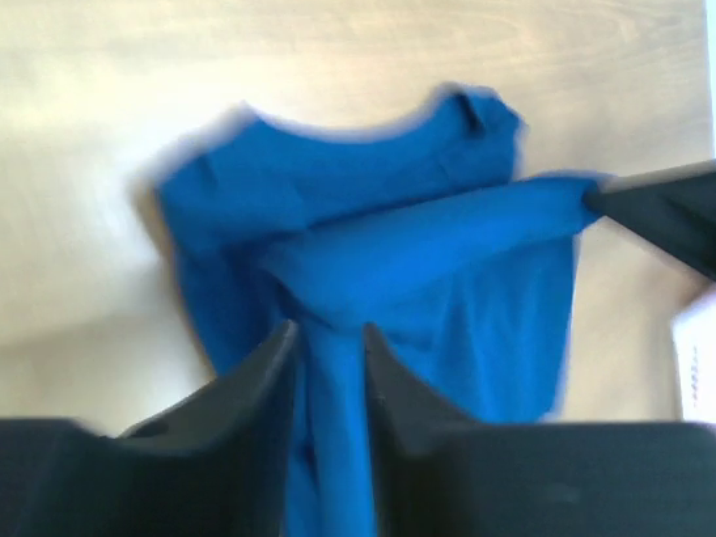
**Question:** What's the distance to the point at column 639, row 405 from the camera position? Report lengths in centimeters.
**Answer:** 50.2 centimeters.

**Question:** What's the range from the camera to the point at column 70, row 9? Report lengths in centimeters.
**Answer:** 18.3 centimeters.

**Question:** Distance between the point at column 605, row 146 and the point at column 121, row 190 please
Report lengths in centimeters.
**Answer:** 39.1 centimeters.

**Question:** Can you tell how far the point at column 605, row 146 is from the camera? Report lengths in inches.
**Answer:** 17.1 inches.

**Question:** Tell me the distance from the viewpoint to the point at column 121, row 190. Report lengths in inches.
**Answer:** 7.7 inches.

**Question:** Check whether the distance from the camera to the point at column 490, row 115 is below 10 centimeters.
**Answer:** No.

